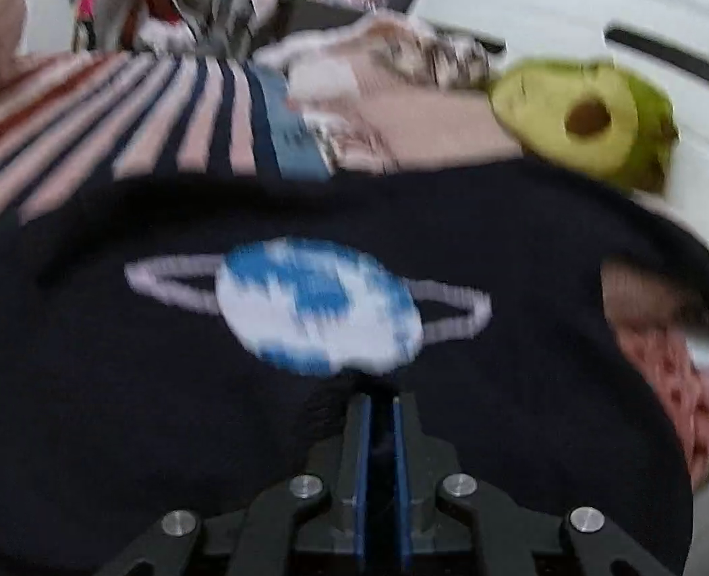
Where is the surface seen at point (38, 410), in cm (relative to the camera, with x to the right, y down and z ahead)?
(-14.9, 5.5, 14.5)

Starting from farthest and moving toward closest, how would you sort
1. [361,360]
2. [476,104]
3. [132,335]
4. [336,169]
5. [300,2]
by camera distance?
[300,2] → [476,104] → [336,169] → [361,360] → [132,335]

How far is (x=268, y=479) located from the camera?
6.30 inches

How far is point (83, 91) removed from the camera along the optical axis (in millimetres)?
613

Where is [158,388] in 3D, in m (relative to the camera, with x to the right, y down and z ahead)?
(-0.096, 0.048, 0.181)

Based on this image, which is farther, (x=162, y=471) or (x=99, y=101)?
(x=99, y=101)

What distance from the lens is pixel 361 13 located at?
1250 mm

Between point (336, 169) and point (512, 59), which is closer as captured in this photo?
point (336, 169)

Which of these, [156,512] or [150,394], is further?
[150,394]

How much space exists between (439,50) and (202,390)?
0.811 metres

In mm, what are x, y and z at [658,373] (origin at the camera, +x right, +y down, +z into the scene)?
(290, 82, 313)

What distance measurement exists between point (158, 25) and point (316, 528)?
6.845 ft

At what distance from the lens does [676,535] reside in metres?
0.179

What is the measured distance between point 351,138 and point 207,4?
173.8 cm

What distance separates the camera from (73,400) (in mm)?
157

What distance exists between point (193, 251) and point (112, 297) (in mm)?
77

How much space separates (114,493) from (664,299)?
489 millimetres

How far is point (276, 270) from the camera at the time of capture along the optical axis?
296mm

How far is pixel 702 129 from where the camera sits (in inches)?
18.69

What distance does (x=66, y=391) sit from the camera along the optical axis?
0.159 meters

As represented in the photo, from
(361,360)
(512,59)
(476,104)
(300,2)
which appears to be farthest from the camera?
(300,2)

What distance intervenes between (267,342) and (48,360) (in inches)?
5.00

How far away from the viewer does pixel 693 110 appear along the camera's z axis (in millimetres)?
486
